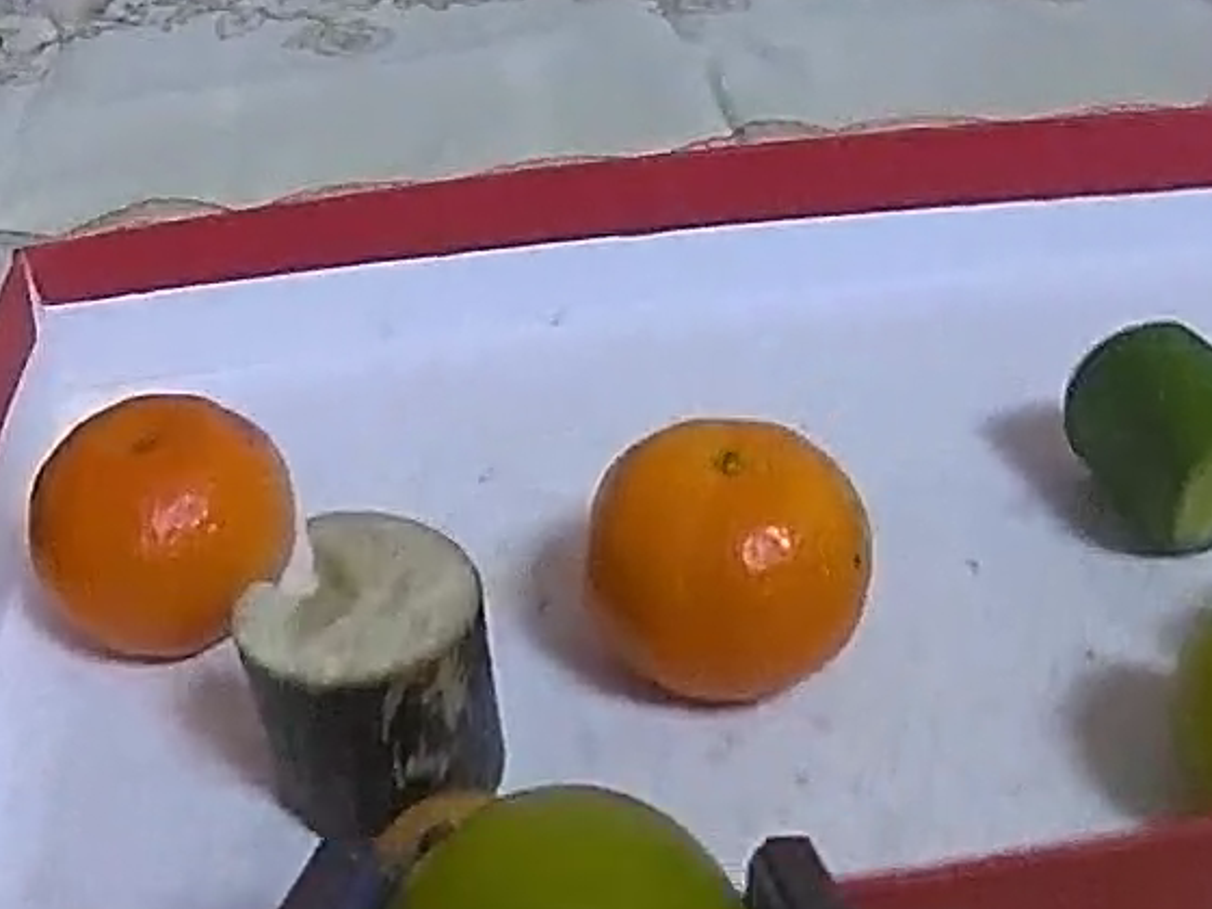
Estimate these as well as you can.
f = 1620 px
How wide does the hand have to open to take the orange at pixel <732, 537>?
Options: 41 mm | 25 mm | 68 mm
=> 41 mm
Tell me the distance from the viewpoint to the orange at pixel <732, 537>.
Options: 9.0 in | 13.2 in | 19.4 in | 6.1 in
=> 9.0 in
